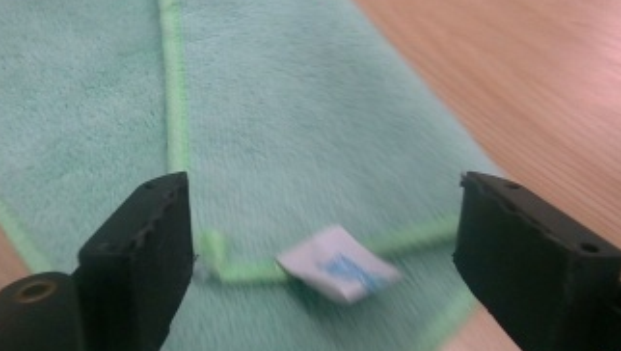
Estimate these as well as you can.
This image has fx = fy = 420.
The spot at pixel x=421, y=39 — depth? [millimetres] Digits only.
188
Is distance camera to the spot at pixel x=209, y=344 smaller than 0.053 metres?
No
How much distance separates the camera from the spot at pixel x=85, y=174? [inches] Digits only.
5.8
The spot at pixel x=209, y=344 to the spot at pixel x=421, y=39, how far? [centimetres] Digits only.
15.1
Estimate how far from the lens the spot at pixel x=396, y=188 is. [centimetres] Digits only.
15.3
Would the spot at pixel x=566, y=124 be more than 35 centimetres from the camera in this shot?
No
